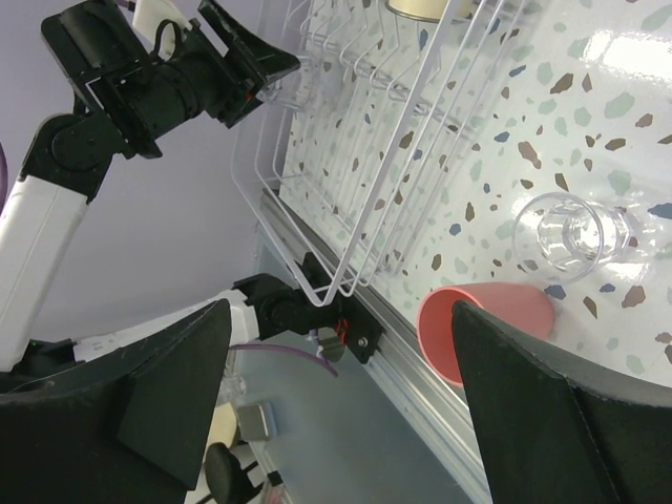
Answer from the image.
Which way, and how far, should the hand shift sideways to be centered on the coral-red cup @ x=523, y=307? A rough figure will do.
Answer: Right: 14cm
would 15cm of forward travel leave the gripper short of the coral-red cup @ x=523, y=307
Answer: No
